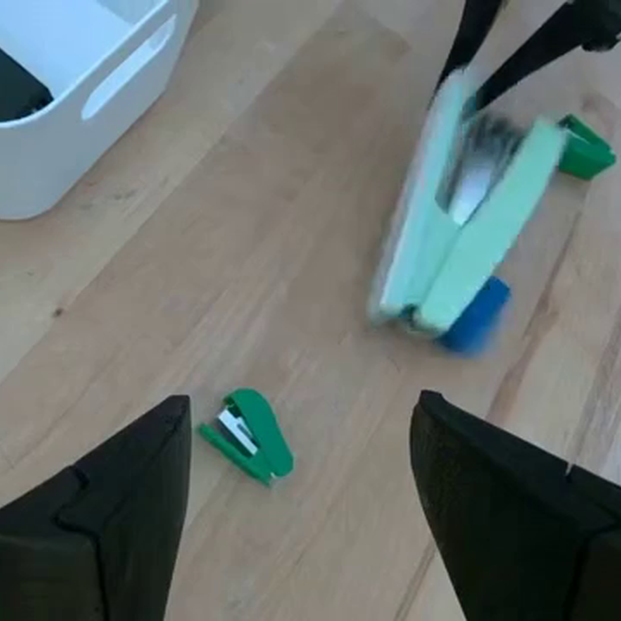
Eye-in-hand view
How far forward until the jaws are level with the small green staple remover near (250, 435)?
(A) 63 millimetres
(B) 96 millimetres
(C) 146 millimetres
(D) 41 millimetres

(B)

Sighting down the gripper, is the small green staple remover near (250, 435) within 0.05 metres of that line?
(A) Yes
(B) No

(B)

